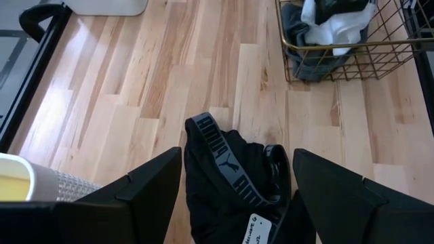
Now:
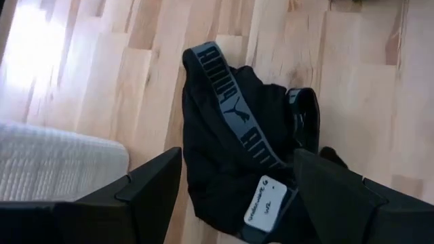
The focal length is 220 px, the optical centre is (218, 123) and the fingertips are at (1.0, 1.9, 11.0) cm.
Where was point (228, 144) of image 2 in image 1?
[223, 190]
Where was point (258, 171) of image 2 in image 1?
[248, 210]
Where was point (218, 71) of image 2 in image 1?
[213, 134]
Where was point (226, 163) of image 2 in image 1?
[222, 206]
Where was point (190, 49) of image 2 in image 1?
[191, 119]
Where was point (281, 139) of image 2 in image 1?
[263, 183]
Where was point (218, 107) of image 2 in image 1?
[214, 161]
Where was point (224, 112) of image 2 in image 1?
[219, 165]
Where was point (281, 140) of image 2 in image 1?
[263, 184]
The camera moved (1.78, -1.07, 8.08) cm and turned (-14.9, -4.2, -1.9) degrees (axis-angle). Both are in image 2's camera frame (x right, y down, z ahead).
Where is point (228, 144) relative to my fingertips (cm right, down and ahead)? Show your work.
In image 1: (223, 190)
Lens distortion: small
With the camera's turn undone = (223, 190) rotated by (14.9, 4.2, 1.9) degrees = (238, 131)
Disparity in y = 131 - 144 = -13 px
Pixels from centre = 131 - 123 = 8 px
Depth = (focal length · move down - pixels from centre · move ahead) / disparity = (220 · (-1.07) - 8 · 8.08) / (-13) = (-235.4 - 64.64) / (-13) = -300.04 / (-13) = 23.1 cm
Right of the camera = (x - centre x) · depth / focal length = (228 - 218) · 23.1 / 220 = 1.1 cm
Down from the camera = (y - centre y) · depth / focal length = (144 - 123) · 23.1 / 220 = 2.2 cm
Offset = (right, down, depth) - fingertips = (1.1, 2.2, 23.1) - (1.0, 1.9, 11.0) = (0.1, 0.3, 12.1) cm
Is that point where the fingertips would close? no
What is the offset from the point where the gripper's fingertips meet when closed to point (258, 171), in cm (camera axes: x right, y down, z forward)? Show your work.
In image 1: (248, 210)
Lens distortion: small
With the camera's turn undone = (248, 210) rotated by (14.9, 4.2, 1.9) degrees = (260, 150)
Disparity in y = 150 - 171 = -21 px
Pixels from centre = 150 - 123 = 27 px
Depth = (focal length · move down - pixels from centre · move ahead) / disparity = (220 · (-1.07) - 27 · 8.08) / (-21) = (-235.4 - 218.16) / (-21) = -453.56 / (-21) = 21.6 cm
Right of the camera = (x - centre x) · depth / focal length = (258 - 218) · 21.6 / 220 = 3.9 cm
Down from the camera = (y - centre y) · depth / focal length = (171 - 123) · 21.6 / 220 = 4.7 cm
Offset = (right, down, depth) - fingertips = (3.9, 4.7, 21.6) - (1.0, 1.9, 11.0) = (2.9, 2.8, 10.6) cm
Is that point where the fingertips would close? no
